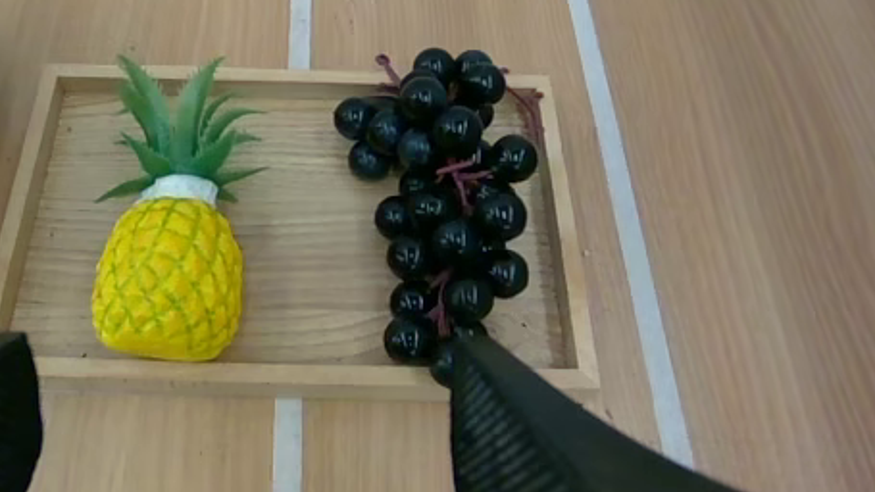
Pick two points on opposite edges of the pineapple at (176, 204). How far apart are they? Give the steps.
Real size ≈ 12.5 cm
Edge pixels: (156, 356), (195, 74)
Size in the image = √((195 − 156)² + (356 − 74)²) = 285 px
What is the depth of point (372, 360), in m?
0.32
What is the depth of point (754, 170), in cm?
38.2
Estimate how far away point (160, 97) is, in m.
0.33
